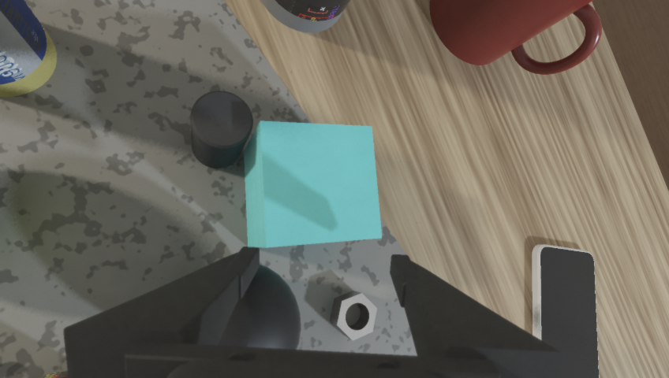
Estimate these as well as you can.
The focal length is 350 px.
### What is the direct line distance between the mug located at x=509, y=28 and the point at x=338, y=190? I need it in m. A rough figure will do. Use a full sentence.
A string stretched from the mug located at x=509, y=28 to the point at x=338, y=190 would measure 0.19m.

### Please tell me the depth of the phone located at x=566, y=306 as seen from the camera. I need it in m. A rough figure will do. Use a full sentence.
Measured from the camera, the phone located at x=566, y=306 is 0.30m away.

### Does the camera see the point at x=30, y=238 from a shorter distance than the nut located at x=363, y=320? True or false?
True

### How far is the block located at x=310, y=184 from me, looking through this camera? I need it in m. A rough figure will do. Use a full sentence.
The block located at x=310, y=184 sits 0.18m from the camera.

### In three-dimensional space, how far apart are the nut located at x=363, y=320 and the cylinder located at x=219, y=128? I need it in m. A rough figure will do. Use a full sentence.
The nut located at x=363, y=320 and the cylinder located at x=219, y=128 are 0.15m apart.

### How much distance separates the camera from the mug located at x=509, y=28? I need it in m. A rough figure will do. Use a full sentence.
The mug located at x=509, y=28 is at a depth of 0.27m.

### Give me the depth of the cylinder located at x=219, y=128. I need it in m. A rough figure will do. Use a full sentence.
From where the picture was taken, the cylinder located at x=219, y=128 is about 0.17m away.

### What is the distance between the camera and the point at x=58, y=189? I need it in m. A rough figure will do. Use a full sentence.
Measured from the camera, the point at x=58, y=189 is 0.19m away.

